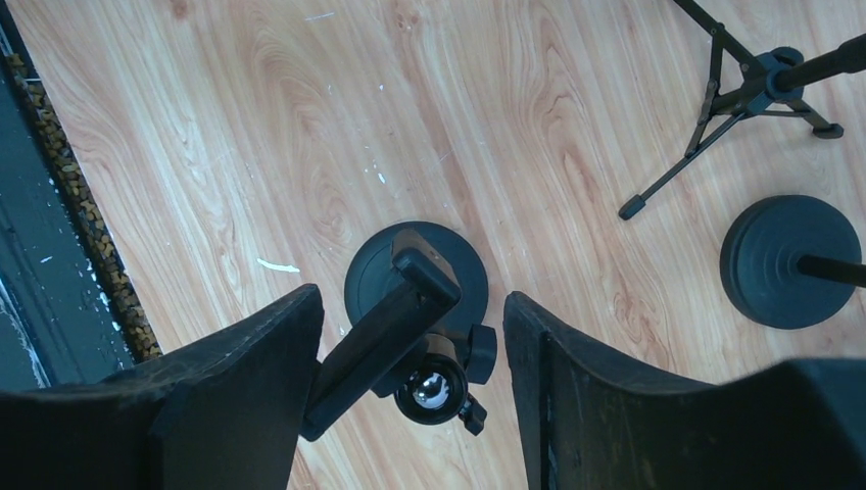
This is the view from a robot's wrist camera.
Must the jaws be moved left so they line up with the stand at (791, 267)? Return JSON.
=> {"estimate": false}
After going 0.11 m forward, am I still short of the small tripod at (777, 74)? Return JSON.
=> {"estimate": true}
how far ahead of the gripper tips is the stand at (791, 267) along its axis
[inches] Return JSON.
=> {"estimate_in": 5.0}
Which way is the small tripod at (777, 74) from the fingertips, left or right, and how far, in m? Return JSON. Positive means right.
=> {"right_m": 0.232}
